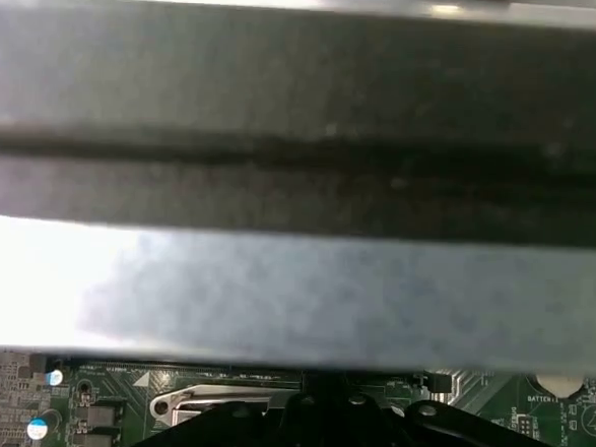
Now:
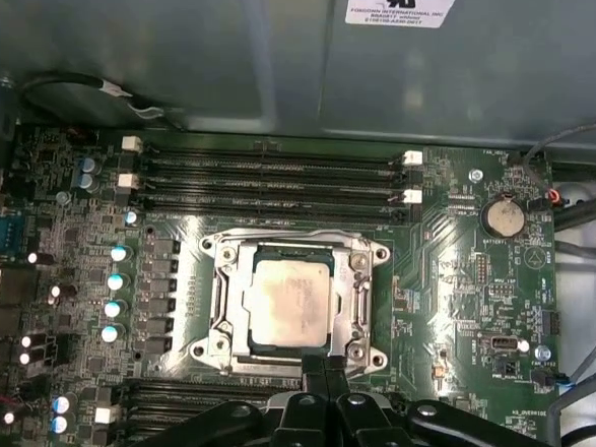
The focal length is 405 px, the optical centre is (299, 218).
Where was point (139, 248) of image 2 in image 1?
[69, 412]
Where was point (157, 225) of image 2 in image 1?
[95, 379]
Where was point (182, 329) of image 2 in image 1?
out of view
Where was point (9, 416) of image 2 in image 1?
out of view
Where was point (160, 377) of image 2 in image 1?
out of view
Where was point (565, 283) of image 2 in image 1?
out of view
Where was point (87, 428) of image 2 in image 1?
out of view
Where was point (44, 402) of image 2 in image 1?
out of view
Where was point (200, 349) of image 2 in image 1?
out of view
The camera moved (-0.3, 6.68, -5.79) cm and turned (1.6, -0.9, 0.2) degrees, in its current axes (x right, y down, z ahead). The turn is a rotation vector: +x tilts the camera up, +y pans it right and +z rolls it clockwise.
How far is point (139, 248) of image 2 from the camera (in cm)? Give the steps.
Same point in image 1: (69, 412)
Lens distortion: small
Without the rotation = (69, 412) rotated by (-1.6, 0.9, -0.2) degrees = (75, 425)
Parallax in y = 425 - 248 = 177 px
Pixels from centre = 425 - 218 = 207 px
Depth = (focal length × move down - pixels from centre × move ahead) / parallax = (405 × 6.68 - 207 × (-5.79)) / 177 = (2705.4 - (-1198.53)) / 177 = 3903.93 / 177 = 22.1 cm
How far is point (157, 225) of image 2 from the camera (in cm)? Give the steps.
Same point in image 1: (95, 379)
Lens distortion: small
Without the rotation = (95, 379) rotated by (-1.6, 0.9, -0.2) degrees = (101, 392)
Parallax in y = 392 - 225 = 167 px
Pixels from centre = 392 - 218 = 174 px
Depth = (focal length × move down - pixels from centre × move ahead) / parallax = (405 × 6.68 - 174 × (-5.79)) / 167 = (2705.4 - (-1007.46)) / 167 = 3712.86 / 167 = 22.2 cm
